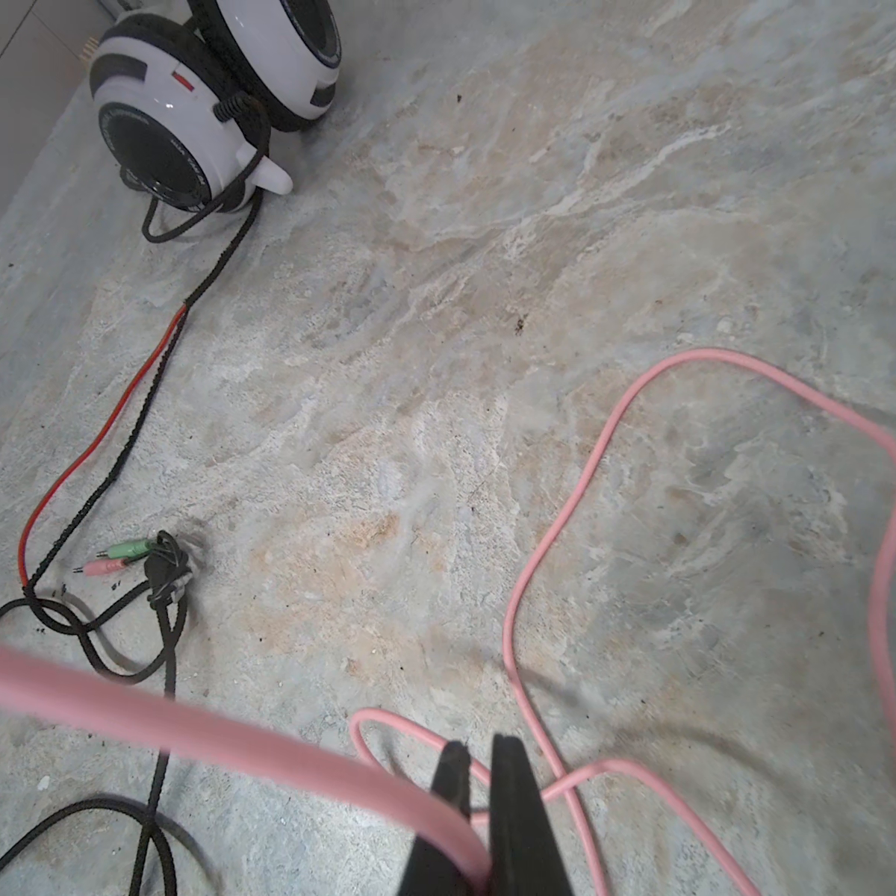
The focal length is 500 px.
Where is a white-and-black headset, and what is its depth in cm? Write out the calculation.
Location: (174, 76)
Edge pixels: (101, 131), (337, 75)
Size in the image = √((337 − 101)² + (131 − 75)²) = 243 px
Physical size ≈ 14.5 cm
Distance from the camera = focal length × physical size ÷ size in the image = 500 × 14.5 ÷ 243 = 29.8 cm
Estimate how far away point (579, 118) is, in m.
0.28
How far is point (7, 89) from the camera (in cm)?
53.2
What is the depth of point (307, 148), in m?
0.36
